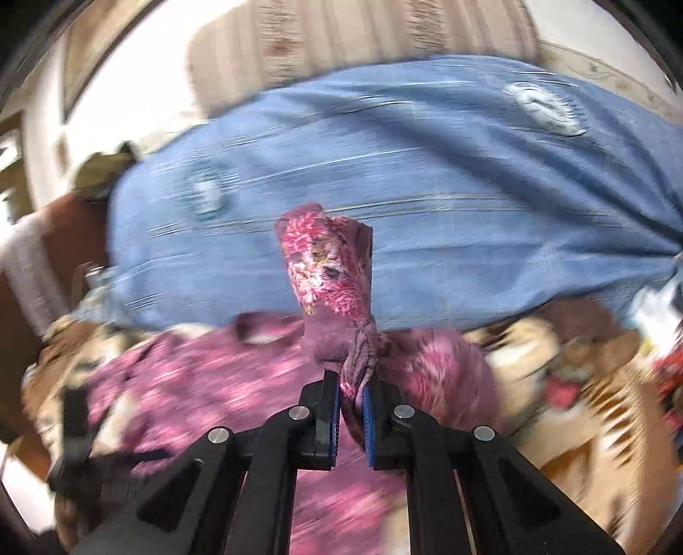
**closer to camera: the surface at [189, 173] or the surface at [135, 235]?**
the surface at [189, 173]

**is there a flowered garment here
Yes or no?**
yes

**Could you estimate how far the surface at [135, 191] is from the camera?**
about 494 mm

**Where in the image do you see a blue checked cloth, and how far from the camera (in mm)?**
no blue checked cloth in this image

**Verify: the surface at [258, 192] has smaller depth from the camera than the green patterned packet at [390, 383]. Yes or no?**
not found

